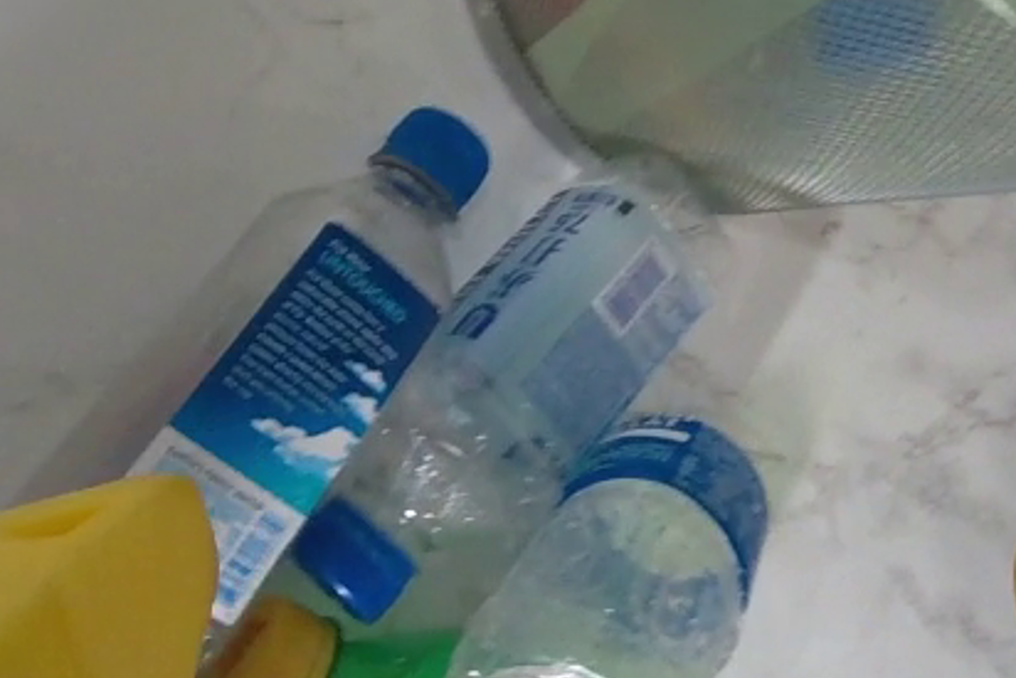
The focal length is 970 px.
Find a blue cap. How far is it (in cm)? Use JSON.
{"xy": [430, 141], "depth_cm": 27.8}
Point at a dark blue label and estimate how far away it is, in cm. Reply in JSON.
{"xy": [684, 454], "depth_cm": 29.0}
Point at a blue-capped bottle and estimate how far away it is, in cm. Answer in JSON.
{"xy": [260, 388], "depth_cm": 22.6}
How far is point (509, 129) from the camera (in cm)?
34.1
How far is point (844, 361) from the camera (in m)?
0.43
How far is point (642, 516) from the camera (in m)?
0.26
